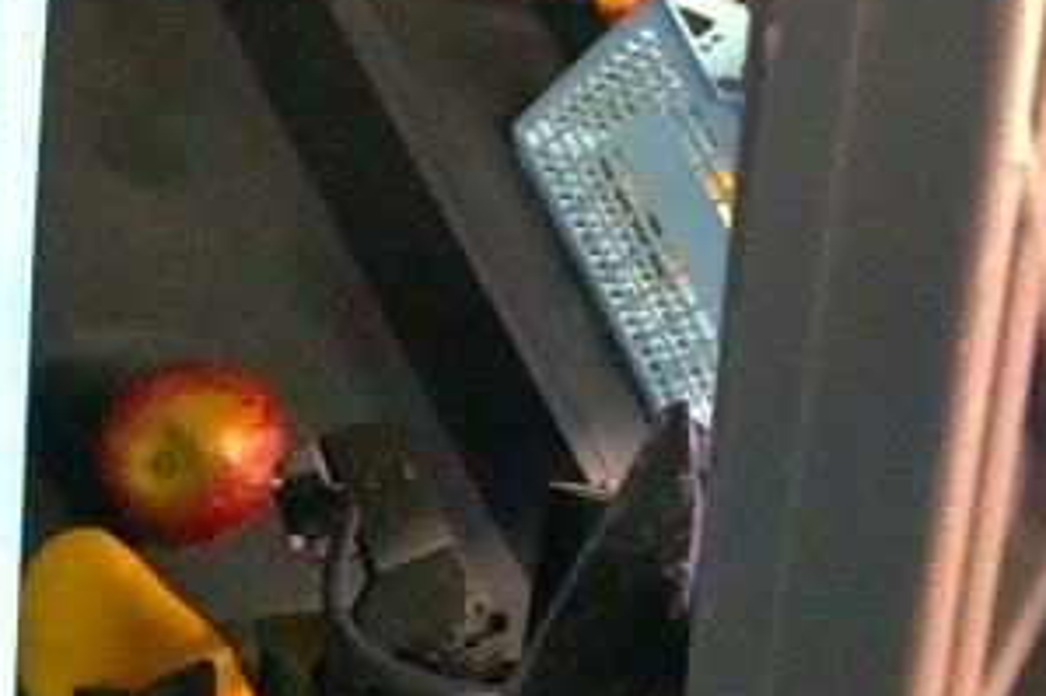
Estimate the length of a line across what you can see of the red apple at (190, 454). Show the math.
Physical span ≈ 7.4 cm
Edge pixels: (161, 538), (222, 364)
Span in pixels = √((222 − 161)² + (538 − 364)²) = 184 px
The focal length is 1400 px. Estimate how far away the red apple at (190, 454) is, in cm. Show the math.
Depth = focal length × physical span / span in pixels = 1400 × 7.4 / 184 = 56.3 cm
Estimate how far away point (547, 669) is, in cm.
7.3
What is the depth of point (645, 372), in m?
1.03
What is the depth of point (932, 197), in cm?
5.5
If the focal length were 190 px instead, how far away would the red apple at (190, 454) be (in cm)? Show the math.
Depth = focal length × physical span / span in pixels = 190 × 7.4 / 184 = 7.6 cm
